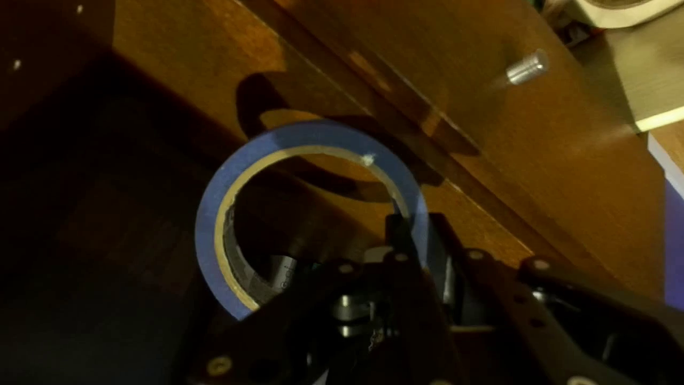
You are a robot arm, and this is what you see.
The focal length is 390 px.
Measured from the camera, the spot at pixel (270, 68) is 18.0 cm away.
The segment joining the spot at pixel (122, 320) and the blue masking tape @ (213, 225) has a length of 31.8 cm.
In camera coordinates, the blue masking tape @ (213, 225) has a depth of 17.1 cm.
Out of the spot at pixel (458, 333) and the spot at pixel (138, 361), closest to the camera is the spot at pixel (458, 333).
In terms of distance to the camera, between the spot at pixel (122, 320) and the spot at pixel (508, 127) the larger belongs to the spot at pixel (122, 320).
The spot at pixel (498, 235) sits 20.7 cm from the camera.
